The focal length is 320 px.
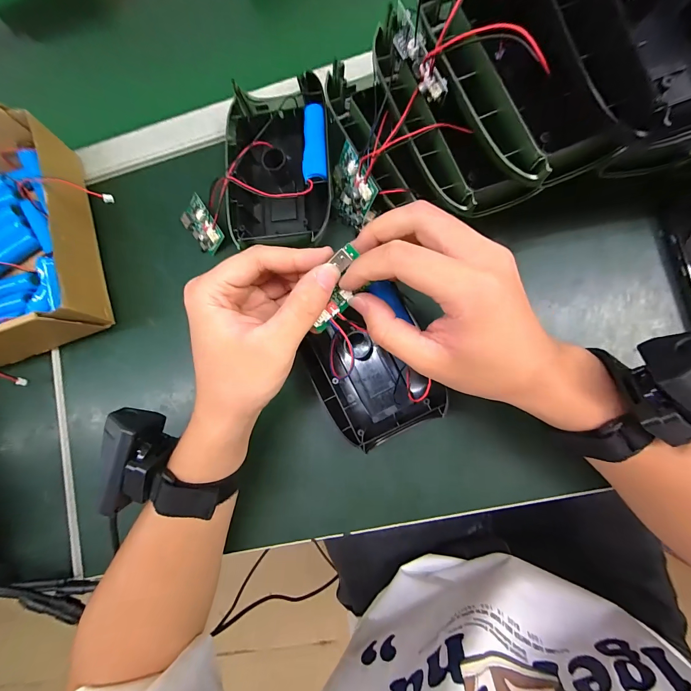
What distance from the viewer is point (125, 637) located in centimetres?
21.9

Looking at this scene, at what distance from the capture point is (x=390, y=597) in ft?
1.079

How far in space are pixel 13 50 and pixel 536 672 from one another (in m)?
1.255

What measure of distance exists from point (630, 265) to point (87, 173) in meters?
0.533

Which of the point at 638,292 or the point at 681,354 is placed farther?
the point at 638,292

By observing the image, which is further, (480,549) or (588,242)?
(480,549)

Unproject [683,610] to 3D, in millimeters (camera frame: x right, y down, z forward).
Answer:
(385, 302, 361)

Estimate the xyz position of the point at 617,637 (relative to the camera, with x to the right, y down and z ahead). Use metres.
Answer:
(0.214, 0.230, 0.249)

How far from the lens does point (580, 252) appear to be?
26.6 cm

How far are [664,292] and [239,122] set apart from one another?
39.1 centimetres

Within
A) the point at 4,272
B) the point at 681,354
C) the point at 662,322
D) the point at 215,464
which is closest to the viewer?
the point at 681,354

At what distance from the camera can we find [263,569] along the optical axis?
669mm

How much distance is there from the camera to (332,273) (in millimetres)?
187

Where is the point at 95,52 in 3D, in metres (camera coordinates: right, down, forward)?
(-0.553, -0.648, 0.700)

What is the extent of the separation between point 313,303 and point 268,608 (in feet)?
3.000

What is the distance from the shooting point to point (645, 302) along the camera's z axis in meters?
0.261

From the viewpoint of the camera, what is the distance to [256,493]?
0.932 ft

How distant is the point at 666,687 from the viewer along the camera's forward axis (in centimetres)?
20.3

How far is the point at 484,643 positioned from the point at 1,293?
0.537m

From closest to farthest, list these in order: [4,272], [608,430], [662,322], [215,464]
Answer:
1. [608,430]
2. [215,464]
3. [662,322]
4. [4,272]

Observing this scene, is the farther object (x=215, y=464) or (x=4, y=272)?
(x=4, y=272)

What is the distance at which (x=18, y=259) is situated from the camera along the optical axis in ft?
1.053

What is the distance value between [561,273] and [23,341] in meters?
0.509
